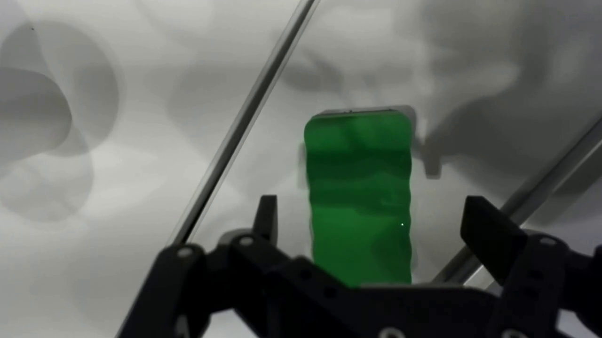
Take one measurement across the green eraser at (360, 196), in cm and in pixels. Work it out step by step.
Real size ~ 5.7 cm
Edge pixels: (309, 198), (410, 196)
Size in pixels = sqrt((410 - 309)**2 + (198 - 196)**2) = 101 px
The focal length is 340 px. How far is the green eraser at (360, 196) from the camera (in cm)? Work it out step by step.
Distance from the camera = focal length * real size / size in pixels = 340 * 5.7 / 101 = 19.2 cm
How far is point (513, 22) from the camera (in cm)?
17.7
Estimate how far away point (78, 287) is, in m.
0.261
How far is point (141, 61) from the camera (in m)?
0.210
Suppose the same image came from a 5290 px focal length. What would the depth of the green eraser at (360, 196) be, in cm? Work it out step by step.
Distance from the camera = focal length * real size / size in pixels = 5290 * 5.7 / 101 = 298.5 cm
